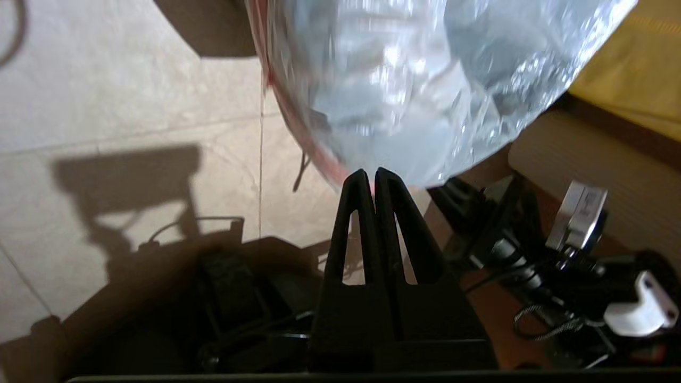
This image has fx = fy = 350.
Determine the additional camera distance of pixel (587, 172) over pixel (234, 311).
Depth difference is 5.4 in.
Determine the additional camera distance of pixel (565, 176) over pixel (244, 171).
Depth difference is 5.8 in.
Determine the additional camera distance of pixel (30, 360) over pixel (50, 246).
Depth difference is 3.6 in.
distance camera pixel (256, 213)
Maybe 22.5 in.
